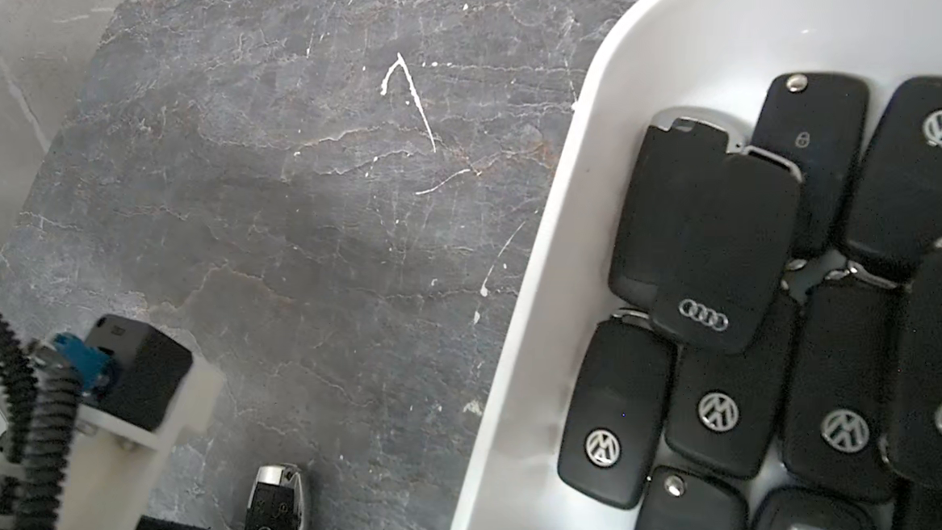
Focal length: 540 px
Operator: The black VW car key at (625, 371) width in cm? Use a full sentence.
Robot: The span of the black VW car key at (625, 371) from edge to edge is 3.3 centimetres.
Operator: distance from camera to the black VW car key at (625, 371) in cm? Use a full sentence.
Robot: From the lens, the black VW car key at (625, 371) is about 20.9 centimetres away.
